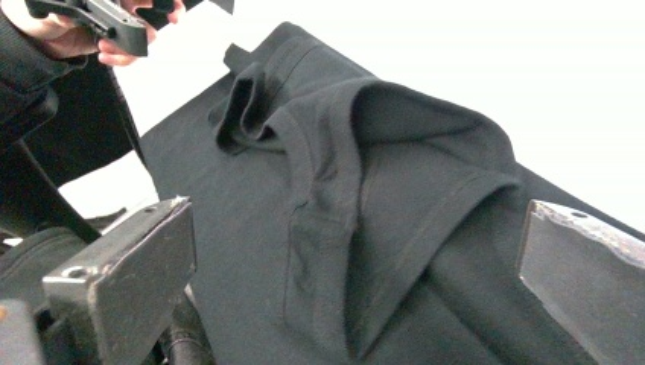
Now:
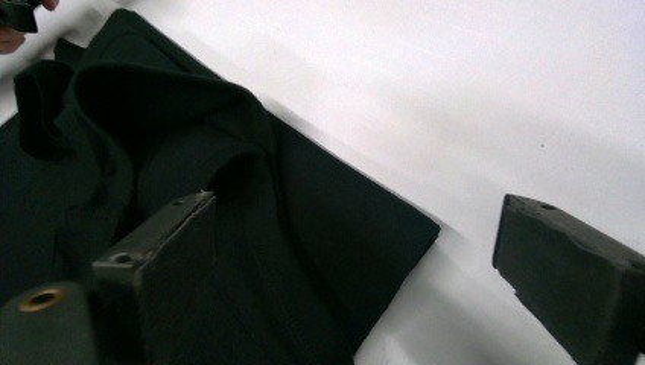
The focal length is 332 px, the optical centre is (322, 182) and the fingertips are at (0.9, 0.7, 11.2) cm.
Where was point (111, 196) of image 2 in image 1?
[333, 202]
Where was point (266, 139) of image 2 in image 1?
[514, 171]
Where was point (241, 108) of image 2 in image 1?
[472, 136]
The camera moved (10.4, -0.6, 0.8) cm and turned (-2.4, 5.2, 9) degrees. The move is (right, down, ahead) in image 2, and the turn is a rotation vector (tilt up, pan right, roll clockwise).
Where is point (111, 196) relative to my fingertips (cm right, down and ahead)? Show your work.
Match in image 1: (333, 202)
Lens distortion: small
Corrected for the turn = (333, 202) rotated by (2.4, -5.2, -9) degrees = (305, 189)
Disparity in x = 305 - 111 = 194 px
Pixels from centre = 305 - 322 = -17 px
Depth = (focal length * move right - pixels from centre * move ahead) / disparity = (332 * 10.4 - (-17) * 0.8) / 194 = (3452.8 - (-13.6)) / 194 = 3466.4 / 194 = 17.9 cm
Right of the camera = (x - centre x) * depth / focal length = (111 - 322) * 17.9 / 332 = -11.4 cm
Down from the camera = (y - centre y) * depth / focal length = (196 - 182) * 17.9 / 332 = 0.8 cm
Offset = (right, down, depth) - fingertips = (-11.4, 0.8, 17.9) - (0.9, 0.7, 11.2) = (-12.3, 0.1, 6.7) cm
Between the fingers? no
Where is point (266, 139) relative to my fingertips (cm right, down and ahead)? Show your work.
Match in image 1: (514, 171)
Lens distortion: small
Corrected for the turn = (514, 171) rotated by (2.4, -5.2, -9) degrees = (472, 132)
Disparity in x = 472 - 266 = 206 px
Pixels from centre = 472 - 322 = 150 px
Depth = (focal length * move right - pixels from centre * move ahead) / disparity = (332 * 10.4 - 150 * 0.8) / 206 = (3452.8 - 120) / 206 = 3332.8 / 206 = 16.2 cm
Right of the camera = (x - centre x) * depth / focal length = (266 - 322) * 16.2 / 332 = -2.7 cm
Down from the camera = (y - centre y) * depth / focal length = (139 - 182) * 16.2 / 332 = -2.1 cm
Offset = (right, down, depth) - fingertips = (-2.7, -2.1, 16.2) - (0.9, 0.7, 11.2) = (-3.6, -2.8, 5.0) cm
Between the fingers? no
